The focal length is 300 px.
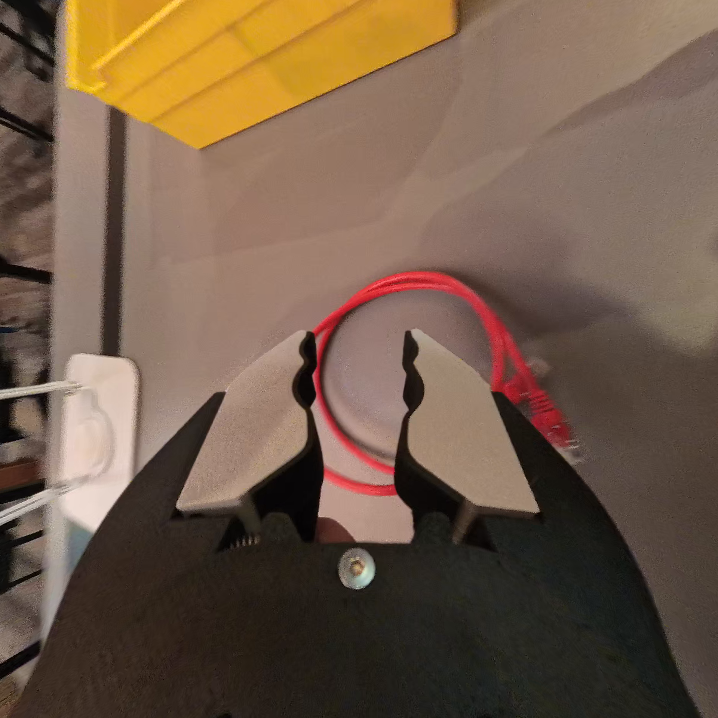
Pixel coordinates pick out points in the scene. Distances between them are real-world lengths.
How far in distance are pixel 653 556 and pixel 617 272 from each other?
0.514ft

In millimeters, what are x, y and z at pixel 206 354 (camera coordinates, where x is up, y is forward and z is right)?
(4, 314, -159)

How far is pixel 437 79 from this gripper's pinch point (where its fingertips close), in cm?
20.9

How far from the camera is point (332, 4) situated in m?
0.184

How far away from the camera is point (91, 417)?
393mm

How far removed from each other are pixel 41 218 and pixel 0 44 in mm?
1751

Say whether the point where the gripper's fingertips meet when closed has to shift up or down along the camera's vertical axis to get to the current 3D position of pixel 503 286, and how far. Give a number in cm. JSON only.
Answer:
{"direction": "up", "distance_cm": 3.7}

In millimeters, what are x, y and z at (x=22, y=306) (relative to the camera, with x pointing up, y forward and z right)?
(380, 2178, -2434)

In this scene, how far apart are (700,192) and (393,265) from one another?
0.549ft

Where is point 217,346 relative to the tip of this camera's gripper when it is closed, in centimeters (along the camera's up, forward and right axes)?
(0.2, 16.5, -14.4)

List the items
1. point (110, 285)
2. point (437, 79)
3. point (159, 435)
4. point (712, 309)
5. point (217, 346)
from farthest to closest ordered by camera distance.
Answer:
point (110, 285), point (159, 435), point (217, 346), point (437, 79), point (712, 309)

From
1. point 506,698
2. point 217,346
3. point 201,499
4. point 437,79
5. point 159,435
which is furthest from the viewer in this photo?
point 159,435

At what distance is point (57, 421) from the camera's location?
1.468 feet

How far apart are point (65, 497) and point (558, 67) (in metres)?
0.700

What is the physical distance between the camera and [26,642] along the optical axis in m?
2.058

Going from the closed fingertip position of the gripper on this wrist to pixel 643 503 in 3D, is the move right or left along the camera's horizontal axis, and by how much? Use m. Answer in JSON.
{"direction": "right", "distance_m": 0.156}

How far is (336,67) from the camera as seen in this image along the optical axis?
228 mm

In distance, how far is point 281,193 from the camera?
0.274 meters

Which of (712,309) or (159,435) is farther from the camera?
(159,435)

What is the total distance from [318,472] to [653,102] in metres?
0.256

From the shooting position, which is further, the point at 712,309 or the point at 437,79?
the point at 437,79

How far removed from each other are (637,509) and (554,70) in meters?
0.263

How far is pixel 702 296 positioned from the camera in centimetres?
15.6

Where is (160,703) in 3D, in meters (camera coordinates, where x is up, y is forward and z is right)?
(-0.042, 0.037, -0.024)

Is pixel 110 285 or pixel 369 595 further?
pixel 110 285

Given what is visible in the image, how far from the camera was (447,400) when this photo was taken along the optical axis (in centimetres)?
8.8

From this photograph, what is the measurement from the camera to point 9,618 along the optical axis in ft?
7.147
